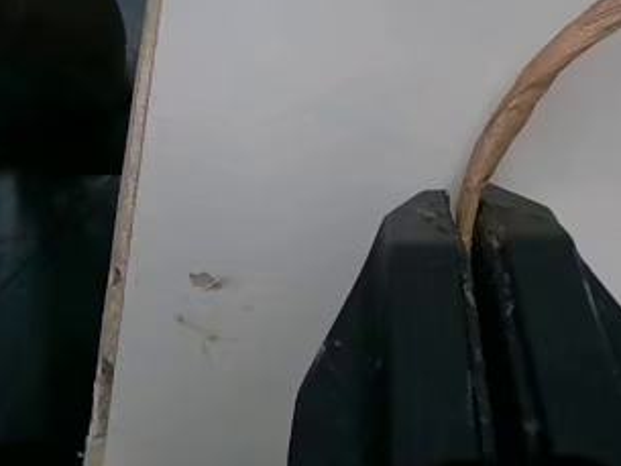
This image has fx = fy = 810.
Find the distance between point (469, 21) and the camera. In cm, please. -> 10.8 cm
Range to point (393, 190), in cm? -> 10.6 cm
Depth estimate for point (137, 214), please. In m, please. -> 0.102 m
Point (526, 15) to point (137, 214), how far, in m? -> 0.059 m
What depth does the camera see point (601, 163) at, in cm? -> 10.4 cm
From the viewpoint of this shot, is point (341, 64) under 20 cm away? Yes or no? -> yes
